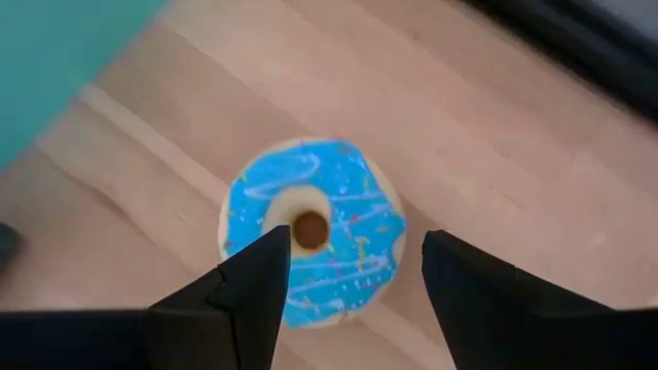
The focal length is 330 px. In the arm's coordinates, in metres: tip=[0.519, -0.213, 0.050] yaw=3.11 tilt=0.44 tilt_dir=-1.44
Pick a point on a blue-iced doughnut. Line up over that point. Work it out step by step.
Blue-iced doughnut: pixel (312, 228)
Spot straight below the gripper: (359, 233)
Error right in the image ≈ -0.021 m
Error up in the image ≈ 0.001 m
Image right, in the arm's axes = (cos(yaw), sin(yaw)) = (cos(3.11), sin(3.11)) = (-1.000, 0.032)
Image up, in the arm's axes = (-sin(yaw), cos(yaw)) = (-0.032, -1.000)
Move = error right × image right + error up × image up = -0.021 × (-1.000, 0.032) + 0.001 × (-0.032, -1.000) = (0.021, -0.002) m
New position = tip + move = (0.519, -0.213) + (0.021, -0.002) = (0.540, -0.215) m
Length of the move = √(0.021² + (-0.002)²) = 0.021 m
Lined up already (within 0.02 m)? 0.021 ≥ 0.02, so no
